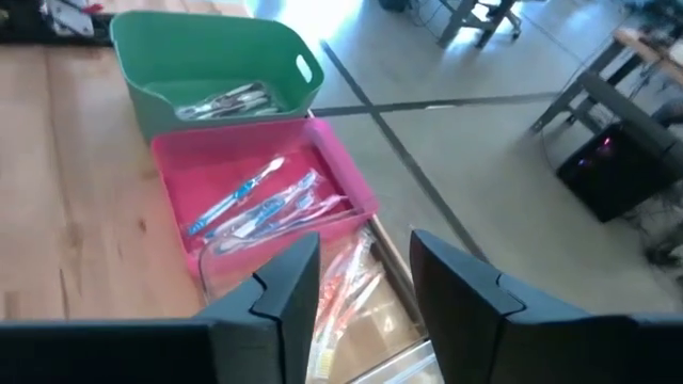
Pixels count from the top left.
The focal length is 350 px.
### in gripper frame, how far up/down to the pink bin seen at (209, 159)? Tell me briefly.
Move the gripper 8.0cm down.

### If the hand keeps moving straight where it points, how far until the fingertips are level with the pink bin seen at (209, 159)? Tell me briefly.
About 38.7cm, forward only.

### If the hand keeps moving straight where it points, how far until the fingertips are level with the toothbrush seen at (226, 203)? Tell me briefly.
About 33.3cm, forward only.

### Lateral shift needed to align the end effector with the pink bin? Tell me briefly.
Should be 19.9cm to the left.

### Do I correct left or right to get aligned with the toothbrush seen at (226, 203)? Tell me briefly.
That's left.

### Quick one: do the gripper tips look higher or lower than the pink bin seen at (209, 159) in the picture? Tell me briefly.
The gripper tips are lower in the picture.

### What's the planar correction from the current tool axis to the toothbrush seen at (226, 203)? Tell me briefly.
It's 16.3cm to the left and 12.6cm down.

